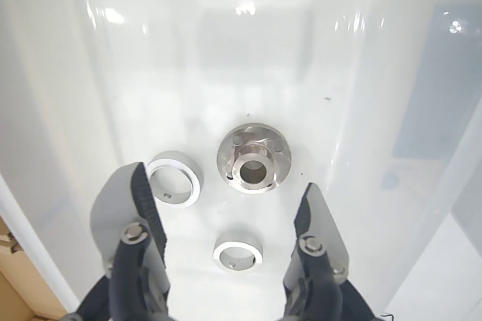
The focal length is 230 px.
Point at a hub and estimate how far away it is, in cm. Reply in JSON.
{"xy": [254, 164], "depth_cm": 16.1}
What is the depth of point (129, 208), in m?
0.10
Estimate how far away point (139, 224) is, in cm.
9.4
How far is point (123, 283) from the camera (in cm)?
7.3
